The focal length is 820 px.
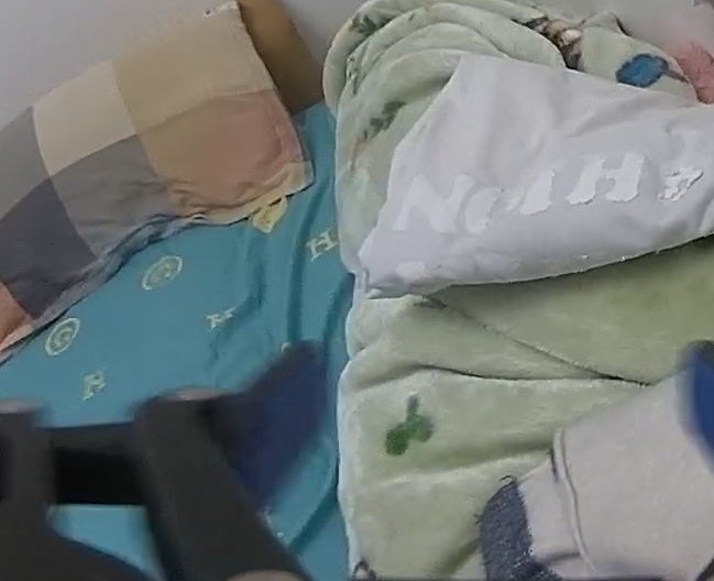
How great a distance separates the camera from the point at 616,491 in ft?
1.121

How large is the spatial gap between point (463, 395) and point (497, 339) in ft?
0.129

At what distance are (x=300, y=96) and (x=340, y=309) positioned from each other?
59.2cm

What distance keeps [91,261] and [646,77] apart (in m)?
0.916

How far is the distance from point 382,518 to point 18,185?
3.494ft

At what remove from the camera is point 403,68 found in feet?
2.168

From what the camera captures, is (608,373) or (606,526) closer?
(606,526)

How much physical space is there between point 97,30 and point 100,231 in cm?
40.7

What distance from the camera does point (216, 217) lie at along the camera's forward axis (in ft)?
4.090

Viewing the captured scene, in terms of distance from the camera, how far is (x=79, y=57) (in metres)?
1.427

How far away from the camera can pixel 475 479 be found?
44.1cm

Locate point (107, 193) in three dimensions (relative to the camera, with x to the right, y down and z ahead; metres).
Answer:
(-0.410, -0.146, 1.286)

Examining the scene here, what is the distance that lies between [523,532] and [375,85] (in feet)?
1.461

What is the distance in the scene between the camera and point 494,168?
44.9 centimetres

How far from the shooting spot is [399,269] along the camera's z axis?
1.520ft

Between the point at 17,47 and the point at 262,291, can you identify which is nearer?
the point at 262,291

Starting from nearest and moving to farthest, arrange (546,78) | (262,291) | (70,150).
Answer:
1. (546,78)
2. (262,291)
3. (70,150)

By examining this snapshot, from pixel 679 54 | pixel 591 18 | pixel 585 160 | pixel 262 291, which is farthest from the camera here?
pixel 262 291

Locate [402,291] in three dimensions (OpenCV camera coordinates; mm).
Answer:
(26, 0, 474)

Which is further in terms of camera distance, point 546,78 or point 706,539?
point 546,78

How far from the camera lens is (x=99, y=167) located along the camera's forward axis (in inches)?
50.96

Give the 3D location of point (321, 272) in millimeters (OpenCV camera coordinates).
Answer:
(-42, -21, 978)

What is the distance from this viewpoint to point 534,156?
17.30 inches
